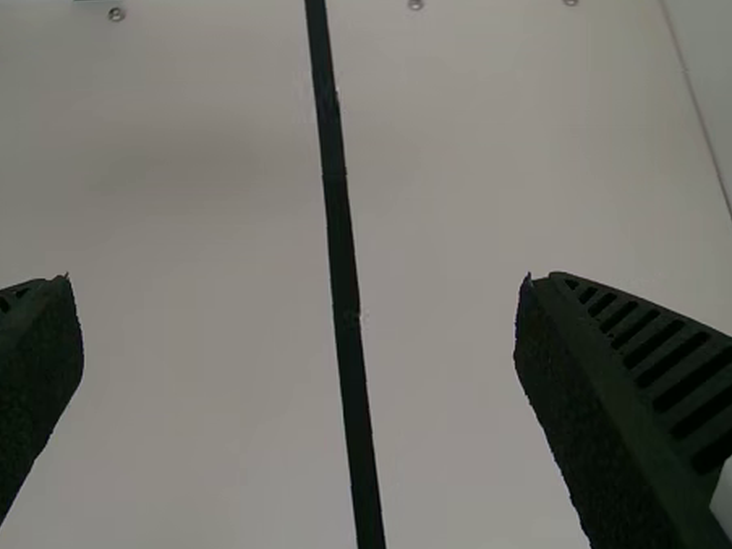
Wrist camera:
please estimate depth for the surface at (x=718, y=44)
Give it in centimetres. approximately 51.1 cm
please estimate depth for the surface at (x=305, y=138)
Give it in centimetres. approximately 49.7 cm
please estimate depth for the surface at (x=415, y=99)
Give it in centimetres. approximately 51.8 cm
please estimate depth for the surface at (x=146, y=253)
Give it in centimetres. approximately 45.6 cm
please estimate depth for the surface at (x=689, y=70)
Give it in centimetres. approximately 54.7 cm
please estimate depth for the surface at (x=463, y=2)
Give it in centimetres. approximately 55.4 cm
